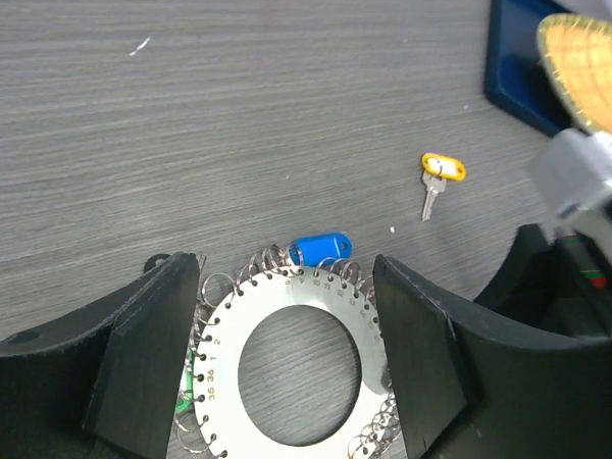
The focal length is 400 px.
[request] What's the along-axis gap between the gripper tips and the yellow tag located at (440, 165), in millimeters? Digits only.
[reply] 181
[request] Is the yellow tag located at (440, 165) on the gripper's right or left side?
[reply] right
